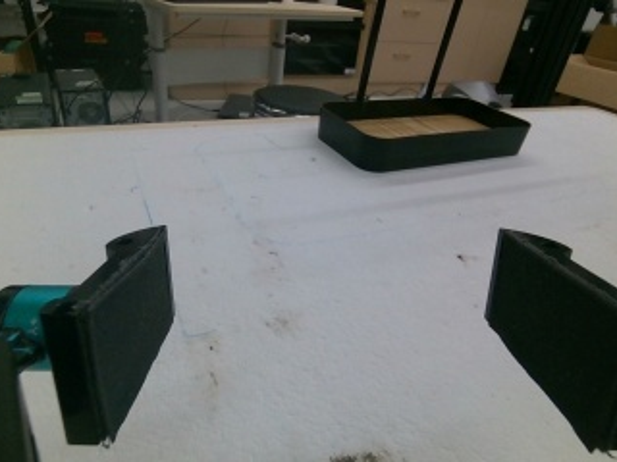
Q1. What's the camera's distance to pixel 419,359? Give it in m. No need to be exact.
A1. 0.19 meters

Q2. How far from the camera would you say pixel 508,362 is? Give it in m. No need to be exact.
A2. 0.20 meters

Q3. Answer this for the image: pixel 280,64 closer to the camera than pixel 328,24? Reply YES or NO.
A3. YES

Q4. Pixel 361,332 — depth? Give it in m. No need to be exact.
A4. 0.20 meters

